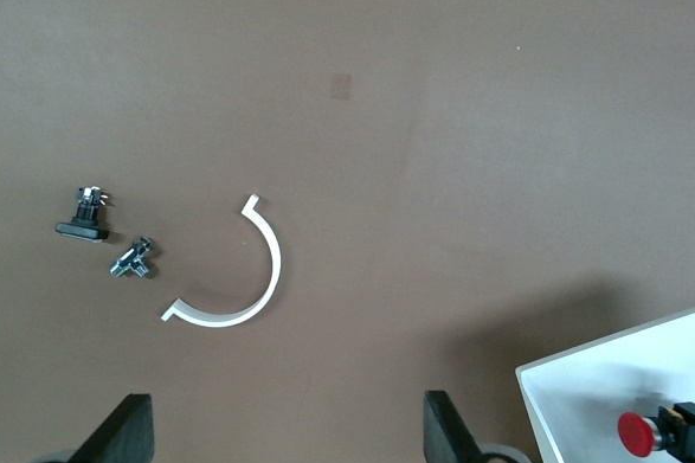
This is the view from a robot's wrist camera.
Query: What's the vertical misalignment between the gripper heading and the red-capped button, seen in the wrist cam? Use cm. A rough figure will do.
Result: 15 down
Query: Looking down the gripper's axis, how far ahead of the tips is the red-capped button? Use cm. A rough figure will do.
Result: 24
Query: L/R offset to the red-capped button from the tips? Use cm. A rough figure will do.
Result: 30 to the right
